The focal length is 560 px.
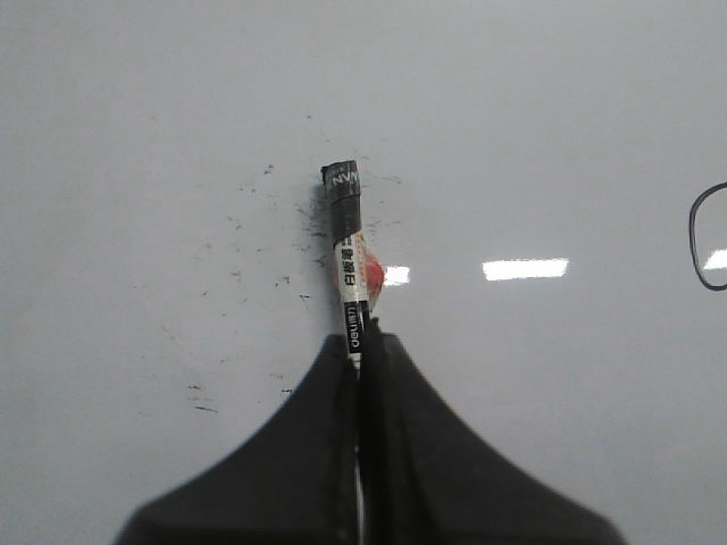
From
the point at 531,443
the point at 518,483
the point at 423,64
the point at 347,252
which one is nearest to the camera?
the point at 518,483

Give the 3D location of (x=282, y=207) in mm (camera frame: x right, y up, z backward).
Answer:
(-50, 24, -336)

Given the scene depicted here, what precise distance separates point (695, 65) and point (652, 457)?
0.792ft

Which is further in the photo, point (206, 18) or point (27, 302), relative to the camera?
point (206, 18)

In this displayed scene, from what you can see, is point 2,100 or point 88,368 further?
point 2,100

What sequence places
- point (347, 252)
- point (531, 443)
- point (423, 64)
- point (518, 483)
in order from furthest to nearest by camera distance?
point (423, 64)
point (531, 443)
point (347, 252)
point (518, 483)

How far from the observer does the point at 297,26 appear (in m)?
0.35

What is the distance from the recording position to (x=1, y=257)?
12.96 inches

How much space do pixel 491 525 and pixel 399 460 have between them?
23 millimetres

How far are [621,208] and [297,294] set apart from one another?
0.20 meters

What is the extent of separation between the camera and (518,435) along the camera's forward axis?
326mm

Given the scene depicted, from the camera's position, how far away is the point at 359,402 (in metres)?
0.11

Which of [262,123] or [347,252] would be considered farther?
[262,123]

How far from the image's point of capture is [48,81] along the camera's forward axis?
34.4 cm

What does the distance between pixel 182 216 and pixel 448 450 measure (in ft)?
0.95

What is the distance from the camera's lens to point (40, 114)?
1.120ft

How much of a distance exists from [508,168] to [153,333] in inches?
9.18

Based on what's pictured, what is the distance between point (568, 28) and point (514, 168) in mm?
96

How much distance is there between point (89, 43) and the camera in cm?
34.7

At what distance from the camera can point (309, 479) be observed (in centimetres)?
6.6

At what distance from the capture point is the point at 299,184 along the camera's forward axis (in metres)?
0.34

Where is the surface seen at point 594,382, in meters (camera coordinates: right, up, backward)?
(0.136, -0.080, -0.331)

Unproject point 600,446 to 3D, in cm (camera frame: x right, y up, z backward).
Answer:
(13.7, -11.6, -32.7)
